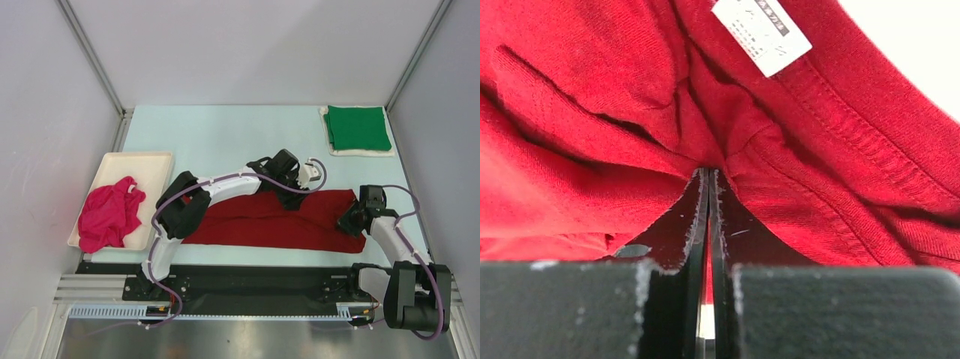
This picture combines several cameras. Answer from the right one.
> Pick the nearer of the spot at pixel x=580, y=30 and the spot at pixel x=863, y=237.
The spot at pixel x=580, y=30
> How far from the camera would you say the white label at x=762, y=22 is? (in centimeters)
10.4 centimeters
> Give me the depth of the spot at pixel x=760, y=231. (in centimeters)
8.8 centimeters
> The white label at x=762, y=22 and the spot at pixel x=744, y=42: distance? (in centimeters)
1.0 centimeters
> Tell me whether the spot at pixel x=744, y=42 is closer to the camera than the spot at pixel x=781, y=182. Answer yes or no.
Yes
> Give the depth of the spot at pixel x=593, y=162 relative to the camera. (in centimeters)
16.0 centimeters
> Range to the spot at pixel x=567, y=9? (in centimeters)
12.1 centimeters
